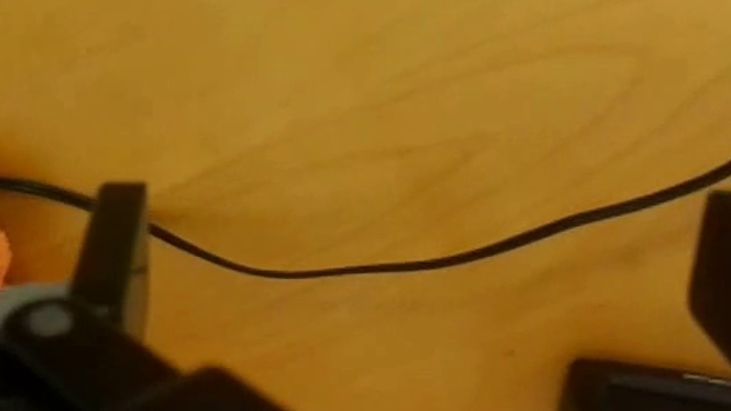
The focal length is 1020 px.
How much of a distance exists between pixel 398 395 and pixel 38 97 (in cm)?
19.2

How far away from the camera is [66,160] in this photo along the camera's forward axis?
39.0cm

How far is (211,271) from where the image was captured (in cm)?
41.2

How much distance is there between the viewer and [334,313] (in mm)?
420

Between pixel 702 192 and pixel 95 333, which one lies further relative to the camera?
pixel 702 192

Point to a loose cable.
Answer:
[374, 271]

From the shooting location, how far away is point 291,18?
361mm

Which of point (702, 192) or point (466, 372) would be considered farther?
point (466, 372)

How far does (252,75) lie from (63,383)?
276 millimetres

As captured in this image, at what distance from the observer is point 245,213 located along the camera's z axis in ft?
1.31

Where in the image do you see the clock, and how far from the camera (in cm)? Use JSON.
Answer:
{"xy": [637, 403], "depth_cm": 40.5}

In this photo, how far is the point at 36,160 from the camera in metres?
0.39

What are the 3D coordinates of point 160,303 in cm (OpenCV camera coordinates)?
(-8.5, 4.1, 42.0)

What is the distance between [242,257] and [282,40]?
9.4cm

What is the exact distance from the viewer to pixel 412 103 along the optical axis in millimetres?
375

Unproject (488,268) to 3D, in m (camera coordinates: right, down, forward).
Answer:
(0.046, 0.024, 0.408)

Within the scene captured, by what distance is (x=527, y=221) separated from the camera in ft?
1.30

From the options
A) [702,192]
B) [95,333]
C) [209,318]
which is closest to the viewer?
[95,333]

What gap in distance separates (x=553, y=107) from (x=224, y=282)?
0.479ft
